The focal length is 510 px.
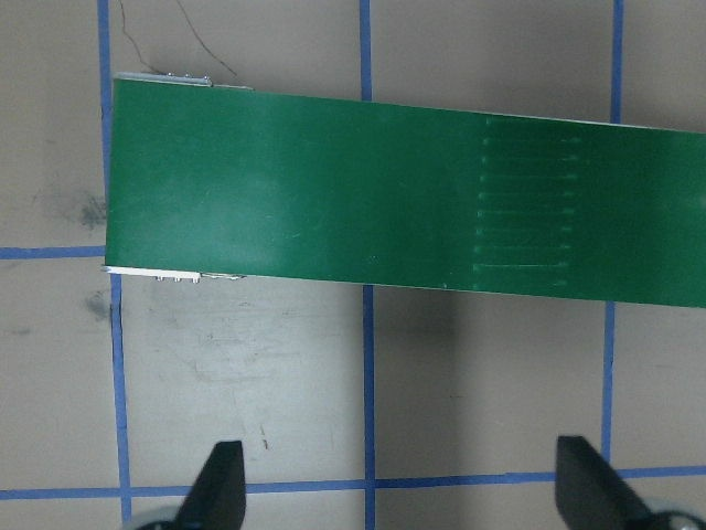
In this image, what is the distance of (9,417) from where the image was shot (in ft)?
1.616

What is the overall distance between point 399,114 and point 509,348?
25.3cm

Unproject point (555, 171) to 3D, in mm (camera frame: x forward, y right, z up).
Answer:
(429, 166, 78)

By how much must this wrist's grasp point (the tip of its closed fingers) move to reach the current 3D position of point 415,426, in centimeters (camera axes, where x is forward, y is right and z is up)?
(34.9, 4.6, -10.4)

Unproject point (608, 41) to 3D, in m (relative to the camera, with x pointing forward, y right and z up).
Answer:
(0.491, 0.242, 0.215)

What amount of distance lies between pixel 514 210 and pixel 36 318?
453 mm

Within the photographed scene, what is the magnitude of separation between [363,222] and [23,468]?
1.356 ft

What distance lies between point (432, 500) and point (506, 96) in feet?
1.334

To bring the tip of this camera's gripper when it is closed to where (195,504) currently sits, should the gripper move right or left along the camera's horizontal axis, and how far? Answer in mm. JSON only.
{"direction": "left", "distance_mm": 48}

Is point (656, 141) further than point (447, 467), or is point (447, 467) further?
point (447, 467)

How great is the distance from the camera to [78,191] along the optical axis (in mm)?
480

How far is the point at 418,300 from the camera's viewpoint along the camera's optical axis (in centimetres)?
50.1

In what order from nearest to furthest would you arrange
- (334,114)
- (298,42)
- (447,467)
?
(334,114) → (298,42) → (447,467)

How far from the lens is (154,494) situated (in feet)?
1.651

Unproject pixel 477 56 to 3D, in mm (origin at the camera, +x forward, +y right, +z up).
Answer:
(487, 114, 198)

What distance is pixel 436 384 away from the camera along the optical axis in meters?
0.507

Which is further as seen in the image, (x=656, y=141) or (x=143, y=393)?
(x=143, y=393)

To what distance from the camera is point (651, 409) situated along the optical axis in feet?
1.701

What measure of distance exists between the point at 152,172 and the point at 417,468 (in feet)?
1.223

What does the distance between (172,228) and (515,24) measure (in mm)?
368

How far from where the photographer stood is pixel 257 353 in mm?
498

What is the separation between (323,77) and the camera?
48.2cm

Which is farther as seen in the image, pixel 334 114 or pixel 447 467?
pixel 447 467

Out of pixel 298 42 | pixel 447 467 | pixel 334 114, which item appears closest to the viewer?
pixel 334 114

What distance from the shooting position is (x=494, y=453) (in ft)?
1.688

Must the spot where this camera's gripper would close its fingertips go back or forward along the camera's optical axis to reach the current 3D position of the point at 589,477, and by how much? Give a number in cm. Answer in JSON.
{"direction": "back", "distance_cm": 3.7}

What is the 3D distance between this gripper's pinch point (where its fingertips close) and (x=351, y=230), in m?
0.277
